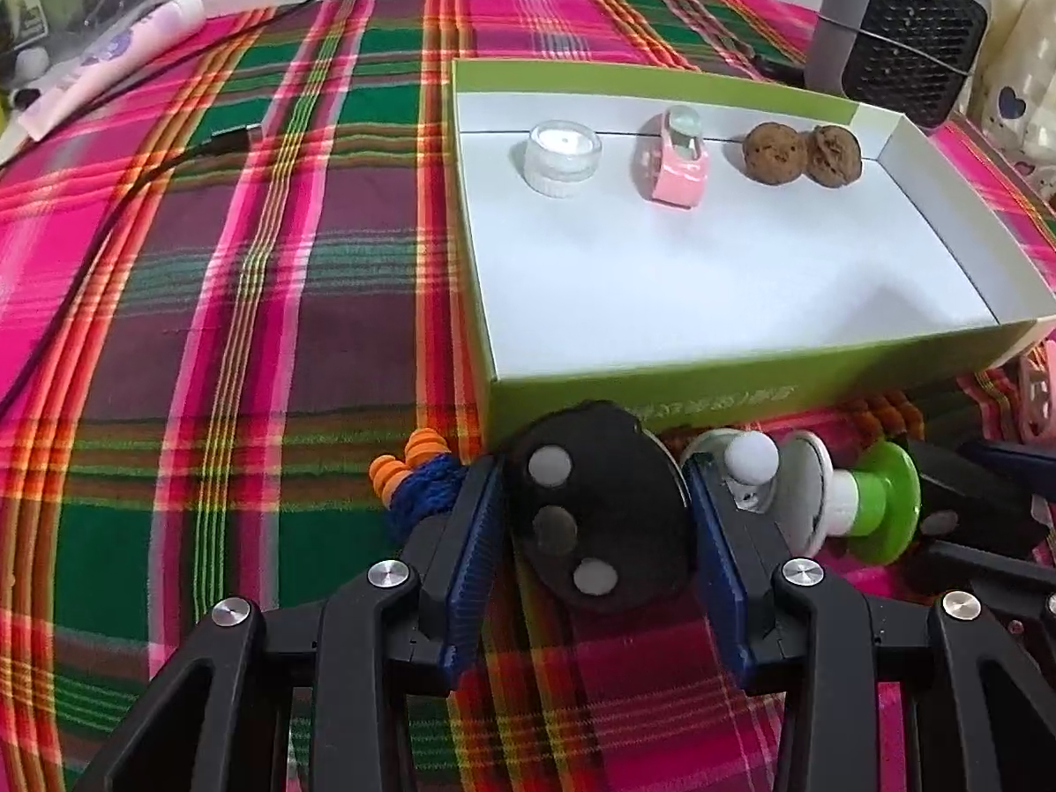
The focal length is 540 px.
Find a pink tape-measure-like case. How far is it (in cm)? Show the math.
Pixel: (675, 161)
Edge pixels: (654, 154), (707, 160)
Size in the image = √((707 - 654)² + (160 - 154)²) = 53 px
Actual size ≈ 2.0 cm
Depth = focal length × actual size / size in the image = 540 × 2.0 / 53 = 20.4 cm
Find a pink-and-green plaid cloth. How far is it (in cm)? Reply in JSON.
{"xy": [258, 279], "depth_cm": 15.0}
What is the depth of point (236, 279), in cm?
14.8
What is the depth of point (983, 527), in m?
0.12
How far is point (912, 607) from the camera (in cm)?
7.0
